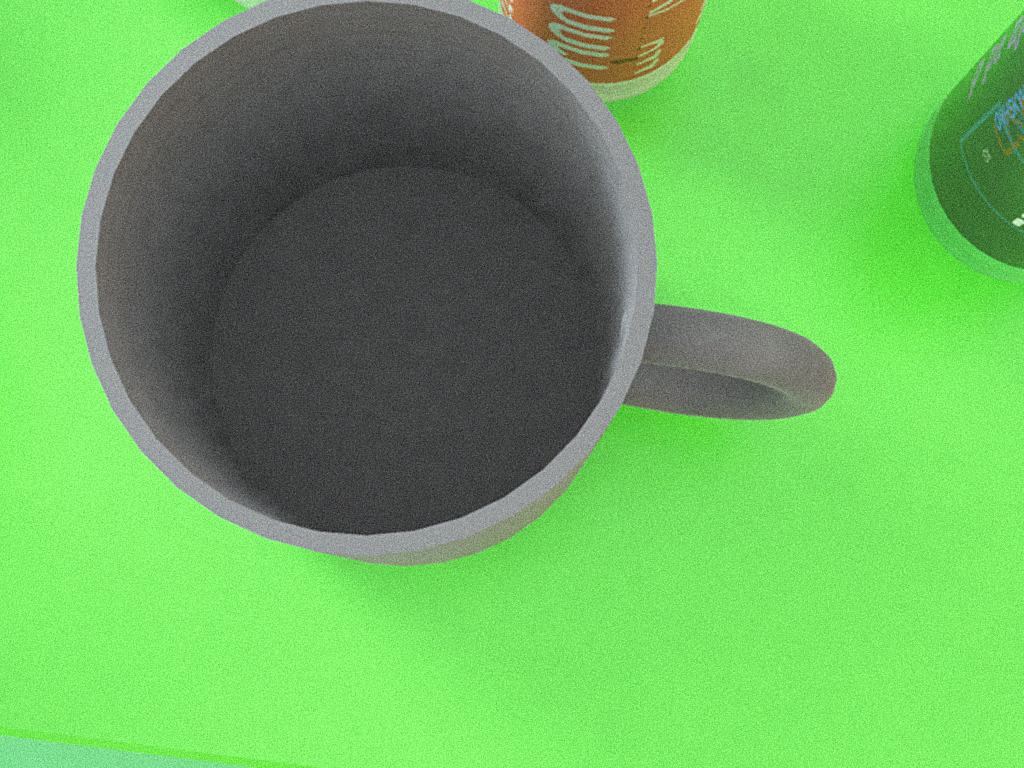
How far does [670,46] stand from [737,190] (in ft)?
0.131

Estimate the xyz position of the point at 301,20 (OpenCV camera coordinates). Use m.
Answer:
(-0.033, -0.057, 0.285)

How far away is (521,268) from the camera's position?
38.7 centimetres

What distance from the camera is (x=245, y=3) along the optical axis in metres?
0.394

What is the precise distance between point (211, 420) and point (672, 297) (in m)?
0.102

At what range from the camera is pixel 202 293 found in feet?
1.198

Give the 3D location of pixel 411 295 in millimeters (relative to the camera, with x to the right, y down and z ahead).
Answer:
(-21, -19, 387)

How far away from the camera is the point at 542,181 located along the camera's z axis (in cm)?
35.3

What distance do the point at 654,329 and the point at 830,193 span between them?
11.7 centimetres

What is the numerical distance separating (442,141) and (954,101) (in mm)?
103

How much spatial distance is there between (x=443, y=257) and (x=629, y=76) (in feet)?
0.179

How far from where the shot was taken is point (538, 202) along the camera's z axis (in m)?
0.374

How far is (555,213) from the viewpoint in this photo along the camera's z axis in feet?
1.210

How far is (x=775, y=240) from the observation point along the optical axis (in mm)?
393

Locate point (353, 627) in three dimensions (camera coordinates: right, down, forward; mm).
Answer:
(-33, 51, 383)

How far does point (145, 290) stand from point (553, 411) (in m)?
0.103

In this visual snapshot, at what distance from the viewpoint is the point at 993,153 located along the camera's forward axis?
0.336m

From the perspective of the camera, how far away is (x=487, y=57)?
29.5cm
